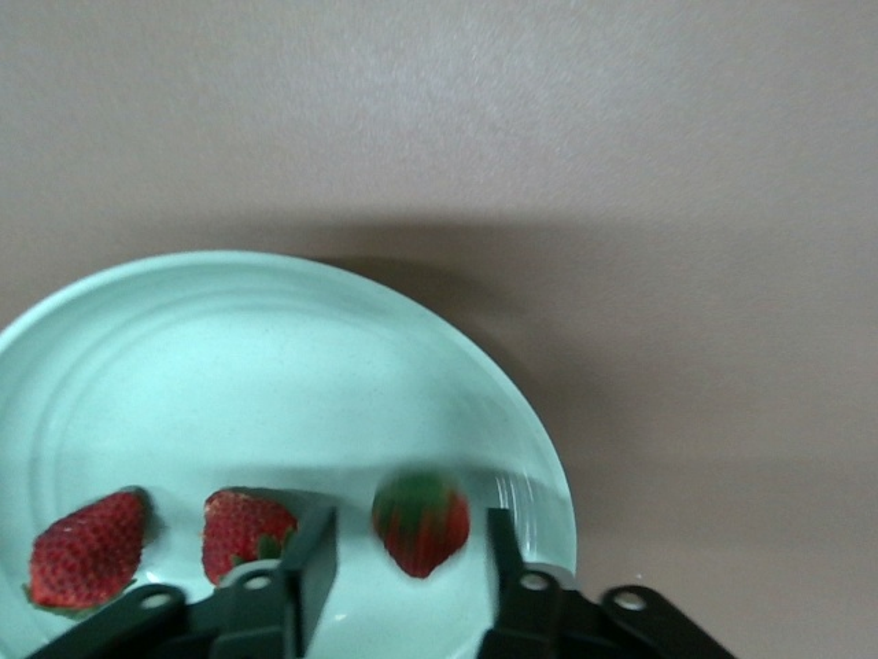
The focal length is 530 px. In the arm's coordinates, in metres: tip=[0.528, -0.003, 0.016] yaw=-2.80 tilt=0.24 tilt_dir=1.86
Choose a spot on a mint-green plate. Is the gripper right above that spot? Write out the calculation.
Mint-green plate: at (275, 357)
Spot straight below the gripper: (410, 533)
Error right in the picture: about -0.042 m
Error up in the picture: about 0.052 m
Picture right, in the arm's axes = (cos(yaw), sin(yaw)) = (cos(-2.80), sin(-2.80)) = (-0.942, -0.335)
Picture up, in the arm's axes = (-sin(yaw), cos(yaw)) = (0.335, -0.942)
Move = error right * picture right + error up * picture up = -0.042 * (-0.942, -0.335) + 0.052 * (0.335, -0.942) = (0.057, -0.035) m
New position = tip + move = (0.528, -0.003) + (0.057, -0.035) = (0.585, -0.038) m
Distance to move = sqrt(0.057^2 + (-0.035)^2) = 0.067 m
Lined up (within 0.02 m)? 0.067 >= 0.02, so no
